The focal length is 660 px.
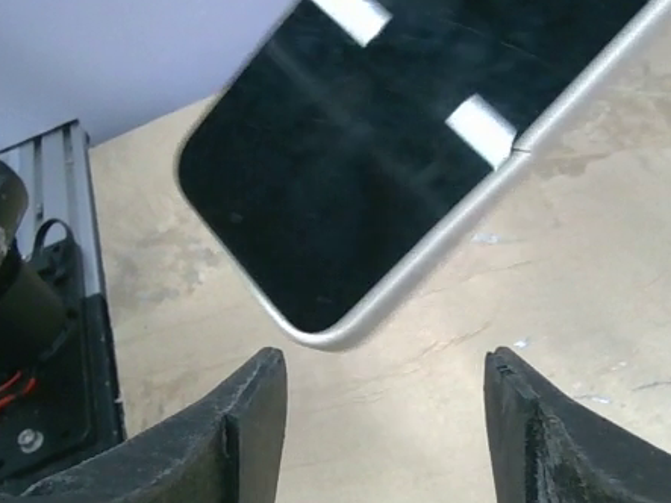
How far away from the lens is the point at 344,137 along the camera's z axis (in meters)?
0.16

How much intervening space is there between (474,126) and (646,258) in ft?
0.88

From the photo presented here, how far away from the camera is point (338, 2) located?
164 millimetres

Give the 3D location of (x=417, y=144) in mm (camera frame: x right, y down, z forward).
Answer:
(19, -24, 149)

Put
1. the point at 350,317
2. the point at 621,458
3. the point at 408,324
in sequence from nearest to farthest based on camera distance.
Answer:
the point at 621,458 < the point at 350,317 < the point at 408,324

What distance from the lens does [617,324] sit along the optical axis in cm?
34.1

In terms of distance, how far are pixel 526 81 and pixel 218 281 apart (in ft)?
1.14

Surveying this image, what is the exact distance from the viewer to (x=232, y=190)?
169 mm

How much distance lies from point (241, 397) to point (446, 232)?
0.196 feet

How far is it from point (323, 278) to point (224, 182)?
38 millimetres

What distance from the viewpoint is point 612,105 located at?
1.541 ft

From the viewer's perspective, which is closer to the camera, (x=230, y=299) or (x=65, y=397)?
(x=65, y=397)

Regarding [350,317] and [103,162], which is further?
[103,162]

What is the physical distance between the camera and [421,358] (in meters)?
0.36

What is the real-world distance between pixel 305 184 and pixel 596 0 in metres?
0.08

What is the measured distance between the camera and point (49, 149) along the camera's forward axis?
2.157ft

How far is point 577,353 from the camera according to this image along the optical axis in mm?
336

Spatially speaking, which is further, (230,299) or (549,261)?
(230,299)

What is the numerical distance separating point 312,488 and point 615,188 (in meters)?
0.26

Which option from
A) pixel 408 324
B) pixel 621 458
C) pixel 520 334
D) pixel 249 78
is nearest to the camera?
pixel 621 458

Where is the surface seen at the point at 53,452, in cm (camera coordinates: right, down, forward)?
(-15.9, 11.4, 37.9)

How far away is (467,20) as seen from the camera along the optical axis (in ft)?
0.49

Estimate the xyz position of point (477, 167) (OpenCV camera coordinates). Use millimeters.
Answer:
(31, -18, 142)
